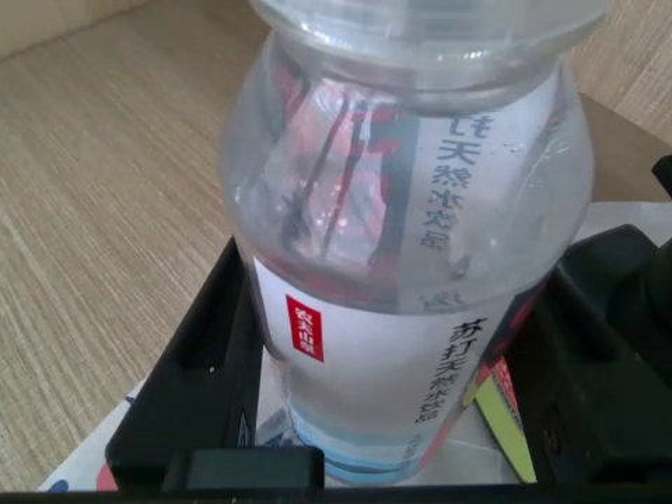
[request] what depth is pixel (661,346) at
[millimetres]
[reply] Around 112 mm.
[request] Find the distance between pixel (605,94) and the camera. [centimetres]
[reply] Around 26.8 cm.
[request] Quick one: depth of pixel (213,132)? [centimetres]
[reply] Around 27.3 cm.
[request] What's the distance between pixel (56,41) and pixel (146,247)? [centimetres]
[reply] Around 18.6 cm.
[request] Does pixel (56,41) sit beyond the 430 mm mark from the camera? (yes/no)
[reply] No.
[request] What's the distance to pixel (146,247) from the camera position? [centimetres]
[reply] Around 23.0 cm.
